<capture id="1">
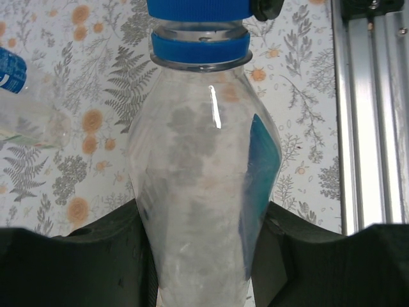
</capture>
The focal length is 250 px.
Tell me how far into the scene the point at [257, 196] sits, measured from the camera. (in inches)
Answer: The camera's distance to the point at [257, 196] comes out to 3.3 inches.
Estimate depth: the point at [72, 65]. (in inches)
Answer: The camera is separated from the point at [72, 65] by 17.7 inches.
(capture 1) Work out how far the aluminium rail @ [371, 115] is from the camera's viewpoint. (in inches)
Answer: The distance between the lens and the aluminium rail @ [371, 115] is 12.2 inches.
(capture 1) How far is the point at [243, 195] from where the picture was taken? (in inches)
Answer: The z-distance from the camera to the point at [243, 195] is 3.2 inches.
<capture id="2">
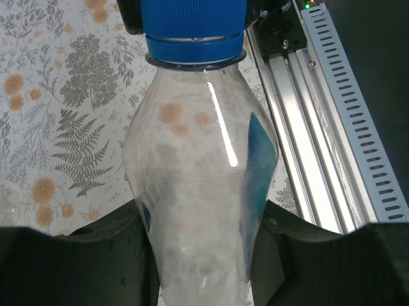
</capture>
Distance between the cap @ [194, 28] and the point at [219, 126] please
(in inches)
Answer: A string stretched from the cap @ [194, 28] to the point at [219, 126] would measure 1.1 inches.
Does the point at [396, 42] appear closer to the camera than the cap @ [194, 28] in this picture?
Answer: no
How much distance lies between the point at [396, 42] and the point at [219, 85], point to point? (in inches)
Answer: Straight-line distance, the point at [396, 42] to the point at [219, 85]: 17.2 inches.
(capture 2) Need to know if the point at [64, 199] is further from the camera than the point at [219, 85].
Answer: yes
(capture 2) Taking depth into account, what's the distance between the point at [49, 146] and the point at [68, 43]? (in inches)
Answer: The 3D distance between the point at [49, 146] and the point at [68, 43] comes to 7.8 inches.
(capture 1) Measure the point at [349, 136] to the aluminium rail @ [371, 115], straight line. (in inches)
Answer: The vector from the point at [349, 136] to the aluminium rail @ [371, 115] has a length of 1.4 inches.
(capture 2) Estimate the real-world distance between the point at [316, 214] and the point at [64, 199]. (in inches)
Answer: Between the point at [316, 214] and the point at [64, 199], the distance is 14.5 inches.
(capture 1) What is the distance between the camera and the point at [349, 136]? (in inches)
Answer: From the look of it, the point at [349, 136] is 12.3 inches from the camera.
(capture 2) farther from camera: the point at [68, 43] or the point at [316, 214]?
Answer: Measured from the camera, the farther of the point at [68, 43] and the point at [316, 214] is the point at [68, 43].
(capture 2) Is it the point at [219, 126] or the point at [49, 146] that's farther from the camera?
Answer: Comparing how far the point at [219, 126] and the point at [49, 146] are from the camera, the farther is the point at [49, 146].
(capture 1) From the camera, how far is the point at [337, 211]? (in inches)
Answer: Looking through the camera, the point at [337, 211] is about 11.9 inches away.
